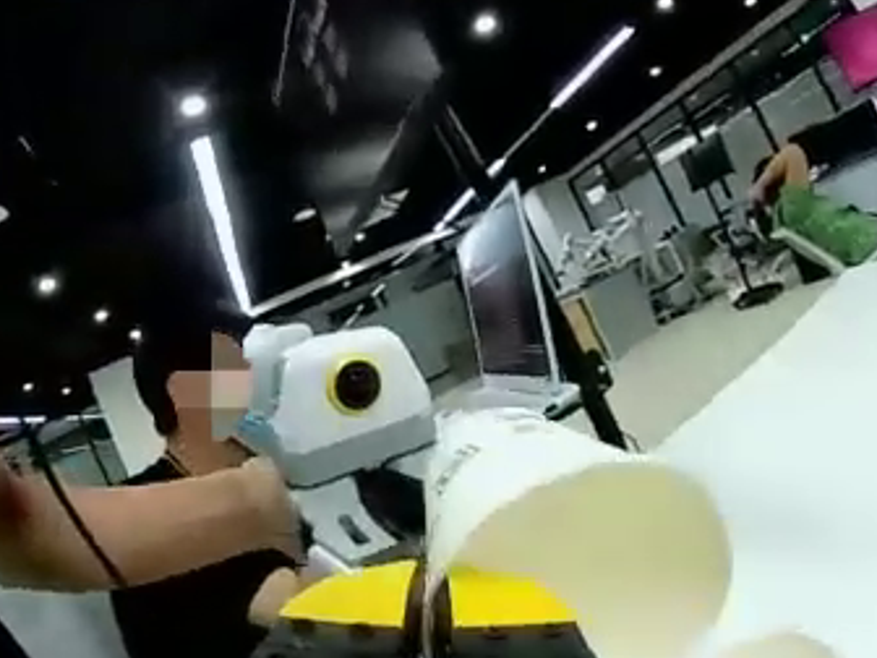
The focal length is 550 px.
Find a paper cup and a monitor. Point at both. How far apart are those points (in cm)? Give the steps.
Paper cup: at (614, 528), depth ≈ 10.0 cm
Monitor: at (499, 265), depth ≈ 72.4 cm
Gap in the image plane ≈ 11.1 cm
Depth gap = 72.4 - 10.0 = 62.4 cm
Distance = √(gap in the image plane² + depth gap²) = √(11.1² + 62.4²) = 63.4 cm
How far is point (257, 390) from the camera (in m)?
0.257
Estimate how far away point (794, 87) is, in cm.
410.7
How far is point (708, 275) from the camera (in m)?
4.746
